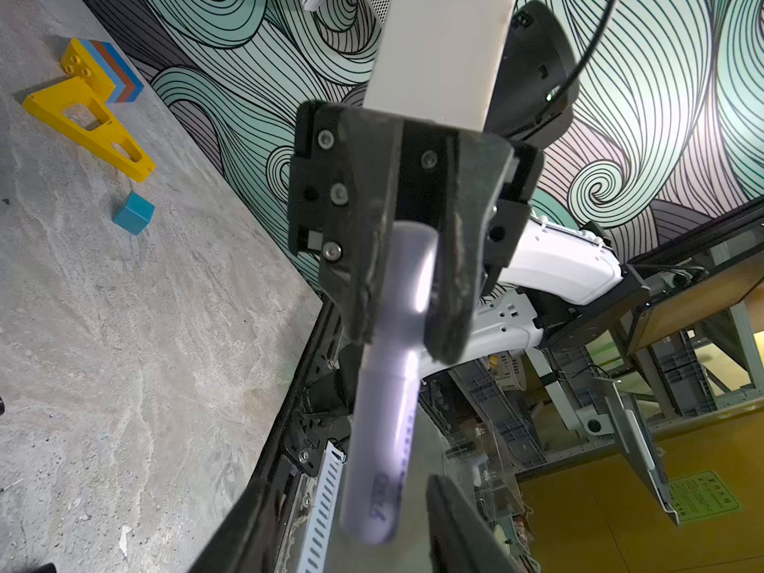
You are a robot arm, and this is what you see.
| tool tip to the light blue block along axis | 13 inches |
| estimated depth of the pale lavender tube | 4 inches |
